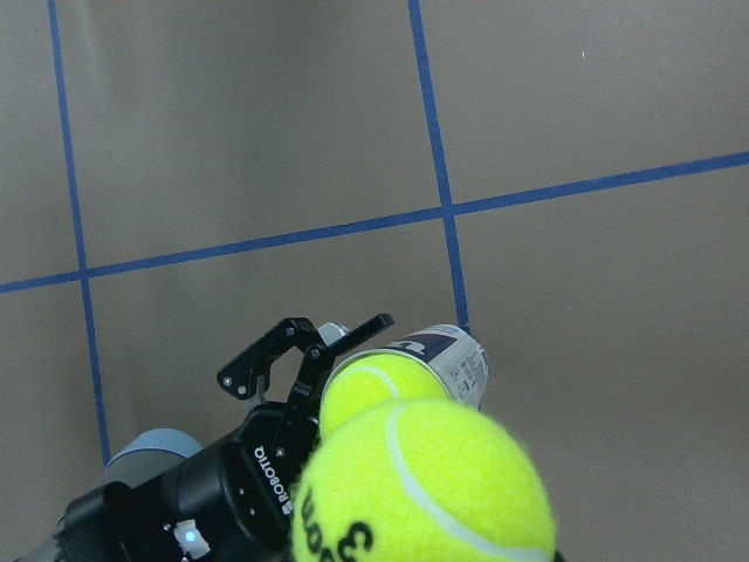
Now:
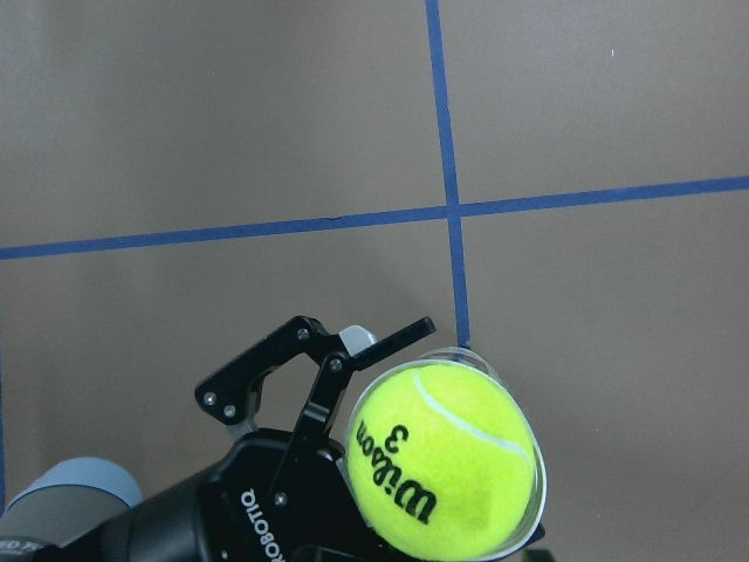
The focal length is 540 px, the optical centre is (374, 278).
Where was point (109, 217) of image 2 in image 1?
[169, 237]
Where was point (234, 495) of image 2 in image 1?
[250, 451]
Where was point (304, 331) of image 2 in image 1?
[291, 330]
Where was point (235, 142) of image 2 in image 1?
[262, 166]
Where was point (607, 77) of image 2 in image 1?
[579, 78]
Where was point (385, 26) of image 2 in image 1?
[378, 53]
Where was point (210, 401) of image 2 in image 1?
[227, 382]
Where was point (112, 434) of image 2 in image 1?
[186, 412]
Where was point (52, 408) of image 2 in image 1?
[139, 393]
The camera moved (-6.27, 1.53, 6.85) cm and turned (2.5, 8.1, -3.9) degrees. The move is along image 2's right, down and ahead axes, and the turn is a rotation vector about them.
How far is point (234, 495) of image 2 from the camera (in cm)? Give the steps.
Same point in image 1: (250, 451)
Lens distortion: small
With the camera's turn undone = (250, 451) rotated by (-2.5, -8.1, 3.9) degrees = (150, 474)
Parallax in x = 150 - 234 = -84 px
Pixels from centre = 150 - 374 = -224 px
Depth = (focal length · move right - pixels from centre · move ahead) / parallax = (540 · (-6.27) - (-224) · 6.85) / (-84) = (-3385.8 - (-1534.4)) / (-84) = -1851.4 / (-84) = 22.0 cm
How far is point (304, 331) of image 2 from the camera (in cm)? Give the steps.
Same point in image 1: (291, 330)
Lens distortion: small
With the camera's turn undone = (291, 330) rotated by (-2.5, -8.1, 3.9) degrees = (206, 347)
Parallax in x = 206 - 304 = -98 px
Pixels from centre = 206 - 374 = -168 px
Depth = (focal length · move right - pixels from centre · move ahead) / parallax = (540 · (-6.27) - (-168) · 6.85) / (-98) = (-3385.8 - (-1150.8)) / (-98) = -2235 / (-98) = 22.8 cm
